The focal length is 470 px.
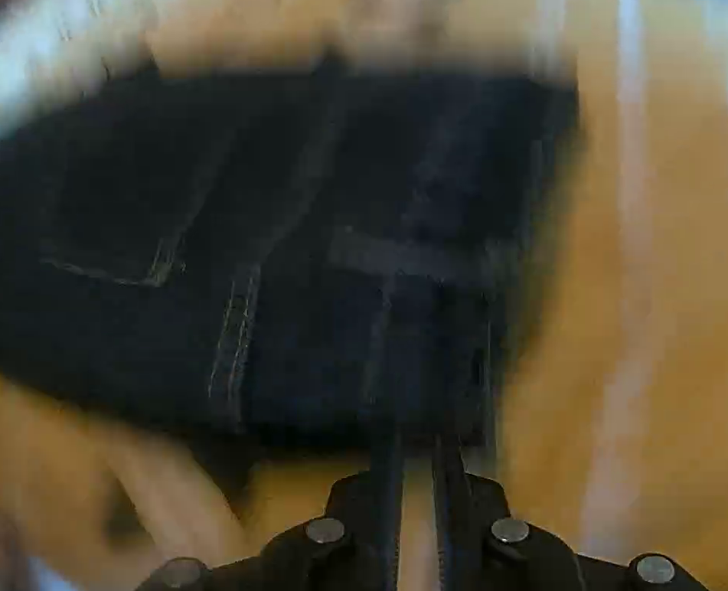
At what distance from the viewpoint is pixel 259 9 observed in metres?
0.265

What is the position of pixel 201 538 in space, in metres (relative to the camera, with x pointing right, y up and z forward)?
(-0.062, -0.088, 0.150)

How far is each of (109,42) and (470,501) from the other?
41.1 cm

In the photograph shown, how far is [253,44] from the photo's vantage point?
240 mm

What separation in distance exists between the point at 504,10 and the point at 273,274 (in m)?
0.185

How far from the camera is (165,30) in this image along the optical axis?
0.938ft

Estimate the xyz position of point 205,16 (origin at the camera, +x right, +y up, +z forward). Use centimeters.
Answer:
(-11.8, 19.9, 28.0)

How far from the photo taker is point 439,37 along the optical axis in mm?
207

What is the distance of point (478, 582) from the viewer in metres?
0.064

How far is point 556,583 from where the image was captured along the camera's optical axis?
0.057 metres

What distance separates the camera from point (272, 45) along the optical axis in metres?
0.234

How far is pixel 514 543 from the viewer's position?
6.8 cm

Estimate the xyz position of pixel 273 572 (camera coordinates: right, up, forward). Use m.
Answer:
(-0.015, -0.043, 0.064)

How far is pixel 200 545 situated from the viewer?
14.8 cm

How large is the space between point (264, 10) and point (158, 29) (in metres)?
0.099
